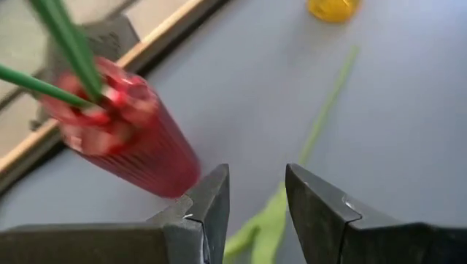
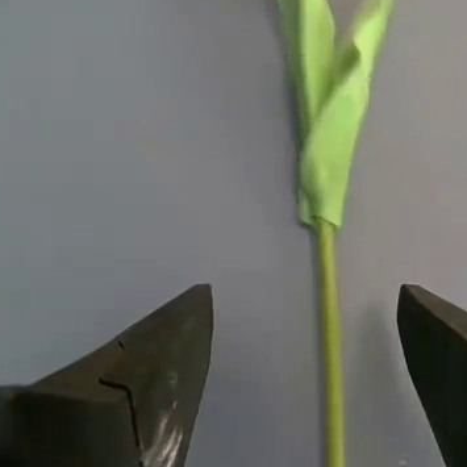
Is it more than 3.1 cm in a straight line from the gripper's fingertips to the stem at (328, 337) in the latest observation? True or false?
False
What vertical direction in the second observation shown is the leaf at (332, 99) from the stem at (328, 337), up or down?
up
